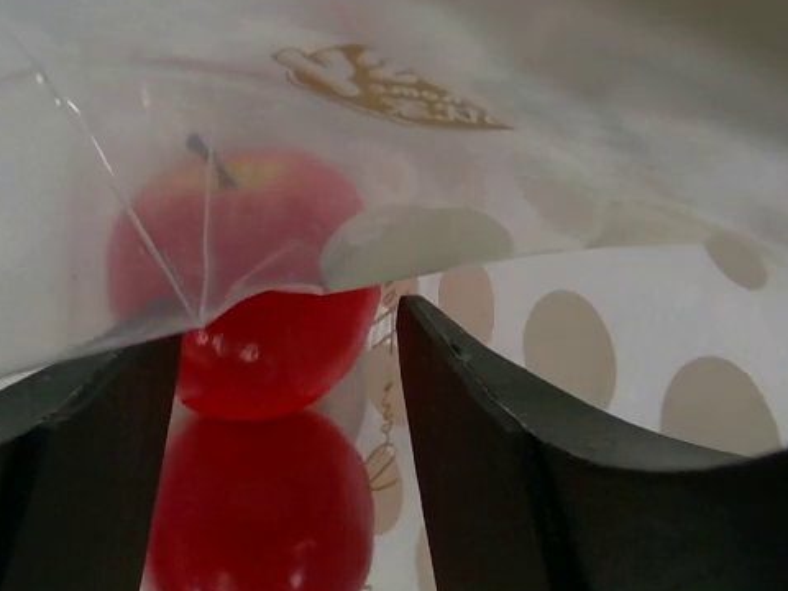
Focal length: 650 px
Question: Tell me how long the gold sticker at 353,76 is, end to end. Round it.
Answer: About 7 cm

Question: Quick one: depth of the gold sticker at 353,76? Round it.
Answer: About 21 cm

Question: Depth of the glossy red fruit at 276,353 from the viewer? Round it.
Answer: About 15 cm

